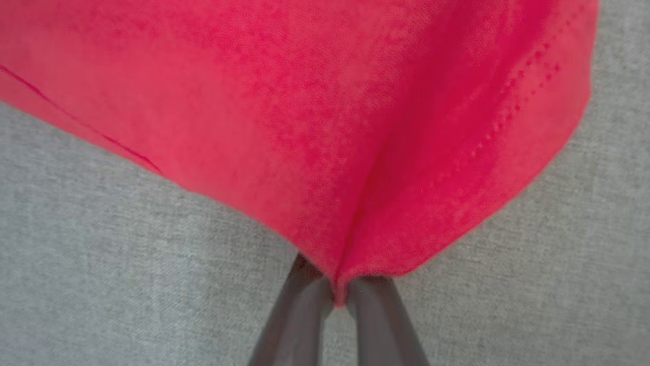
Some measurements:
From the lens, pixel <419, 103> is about 82mm away.
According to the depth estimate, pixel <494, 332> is 90mm from the camera.
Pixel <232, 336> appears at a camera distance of 103mm.
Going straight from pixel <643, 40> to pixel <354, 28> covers 75mm.
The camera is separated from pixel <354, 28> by 83mm.
